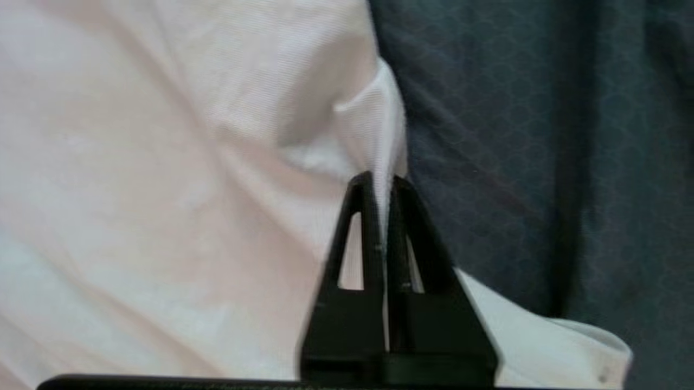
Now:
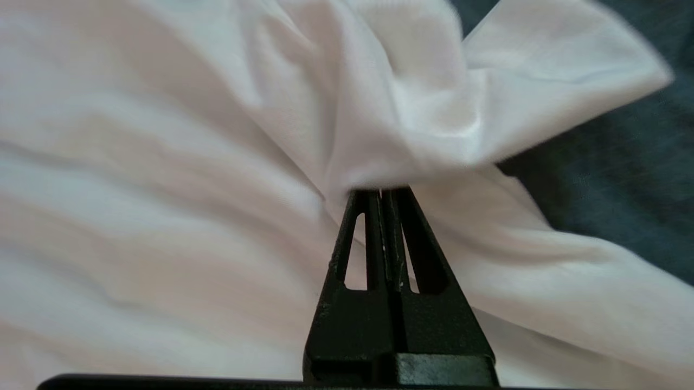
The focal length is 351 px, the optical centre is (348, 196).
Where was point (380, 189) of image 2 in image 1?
moved
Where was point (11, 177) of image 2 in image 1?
out of view
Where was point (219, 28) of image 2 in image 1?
out of view
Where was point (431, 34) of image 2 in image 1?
out of view
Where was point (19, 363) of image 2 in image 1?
out of view
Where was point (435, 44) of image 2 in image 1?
out of view
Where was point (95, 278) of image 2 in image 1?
out of view
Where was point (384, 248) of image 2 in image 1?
on the gripper
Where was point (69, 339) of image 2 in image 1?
out of view
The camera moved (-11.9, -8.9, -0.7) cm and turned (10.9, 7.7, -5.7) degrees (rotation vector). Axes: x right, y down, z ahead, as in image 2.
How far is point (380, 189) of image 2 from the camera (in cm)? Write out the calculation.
In image 1: it moved, so can't triangulate
Depth by eye: about 11.4 cm
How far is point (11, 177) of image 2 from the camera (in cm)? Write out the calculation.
In image 1: out of view, so can't triangulate
Depth by eye: about 17.4 cm
